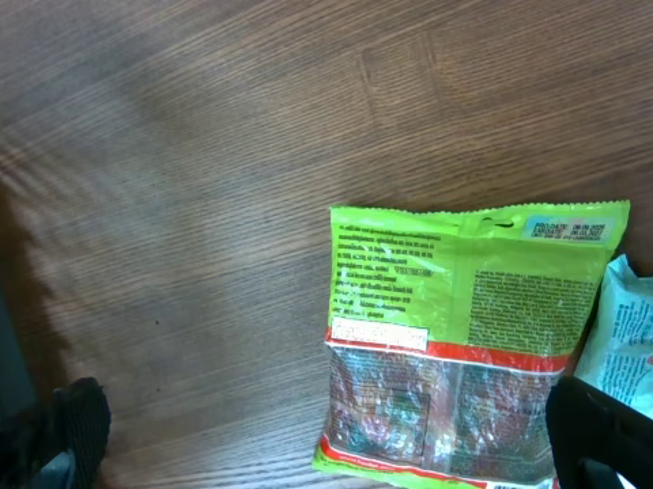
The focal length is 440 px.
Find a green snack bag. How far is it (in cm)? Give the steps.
Location: (463, 287)
Edges: (329, 330), (573, 348)
Size in pixels = √((573 - 329)² + (348 - 330)²) = 245 px
Actual size ≈ 12.2 cm
Depth = focal length · actual size / size in pixels = 440 · 12.2 / 245 = 21.9 cm
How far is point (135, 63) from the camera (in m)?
0.259
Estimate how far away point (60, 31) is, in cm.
26.3
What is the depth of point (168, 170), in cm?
26.4
